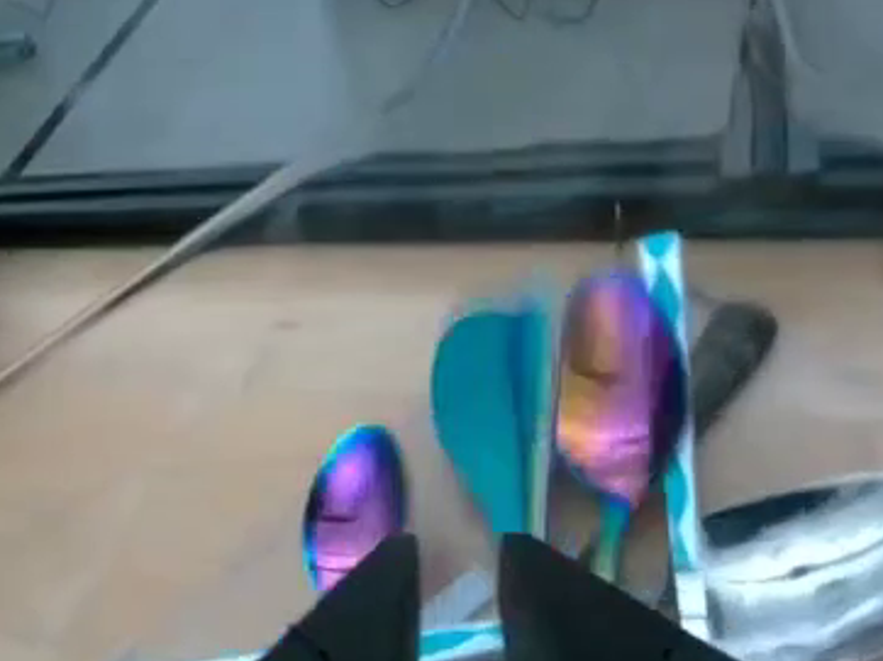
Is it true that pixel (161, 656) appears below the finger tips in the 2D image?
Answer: Yes.
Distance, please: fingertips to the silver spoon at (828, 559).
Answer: 10.8 cm.
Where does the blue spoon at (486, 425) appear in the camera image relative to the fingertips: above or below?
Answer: Above.
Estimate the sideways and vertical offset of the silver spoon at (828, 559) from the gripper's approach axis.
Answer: Right: 8.8 cm; down: 3.1 cm.
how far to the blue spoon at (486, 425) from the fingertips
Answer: 7.0 cm.
